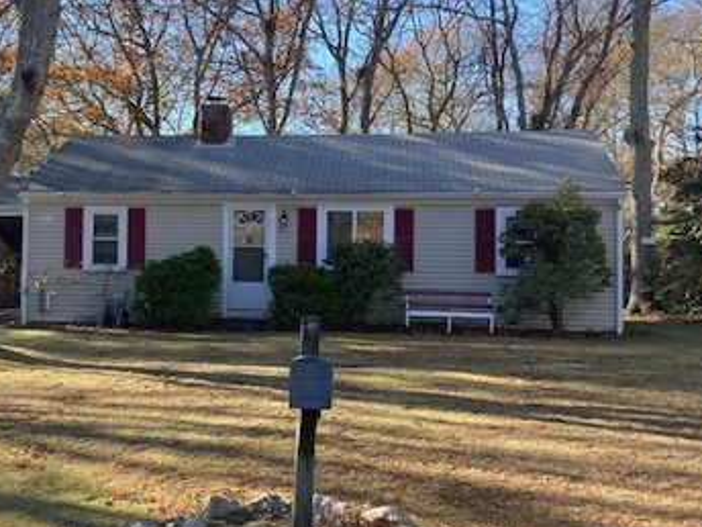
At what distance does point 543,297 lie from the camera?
15.6m

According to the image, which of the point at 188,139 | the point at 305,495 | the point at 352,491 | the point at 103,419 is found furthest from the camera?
the point at 188,139

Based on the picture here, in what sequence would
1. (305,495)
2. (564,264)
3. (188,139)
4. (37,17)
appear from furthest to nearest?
(188,139) → (564,264) → (37,17) → (305,495)

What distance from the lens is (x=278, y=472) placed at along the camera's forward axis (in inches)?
230

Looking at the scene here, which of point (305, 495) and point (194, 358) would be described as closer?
point (305, 495)

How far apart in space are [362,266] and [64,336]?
503cm

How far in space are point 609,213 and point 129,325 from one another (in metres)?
8.52

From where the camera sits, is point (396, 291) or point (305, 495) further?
point (396, 291)

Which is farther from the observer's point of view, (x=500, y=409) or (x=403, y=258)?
(x=403, y=258)

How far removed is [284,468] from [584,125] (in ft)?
98.5

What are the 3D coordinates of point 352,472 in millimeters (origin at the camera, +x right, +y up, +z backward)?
(1, -1287, -5900)

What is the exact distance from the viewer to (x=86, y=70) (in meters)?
28.5

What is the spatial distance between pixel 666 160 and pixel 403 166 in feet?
72.5

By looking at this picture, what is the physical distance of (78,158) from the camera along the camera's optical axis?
62.9 ft

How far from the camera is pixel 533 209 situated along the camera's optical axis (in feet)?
51.6

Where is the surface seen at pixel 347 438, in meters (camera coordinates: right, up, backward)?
(-0.03, -1.25, -6.87)

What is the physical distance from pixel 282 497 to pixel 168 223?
40.8 feet

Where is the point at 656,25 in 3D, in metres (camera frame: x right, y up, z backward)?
(10.53, 8.26, -34.04)

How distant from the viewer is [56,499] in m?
5.27

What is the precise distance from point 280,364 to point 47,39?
485 cm

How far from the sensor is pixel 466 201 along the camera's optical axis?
54.6 feet

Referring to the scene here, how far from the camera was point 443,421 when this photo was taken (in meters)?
7.69

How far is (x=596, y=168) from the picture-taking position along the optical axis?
57.3 feet
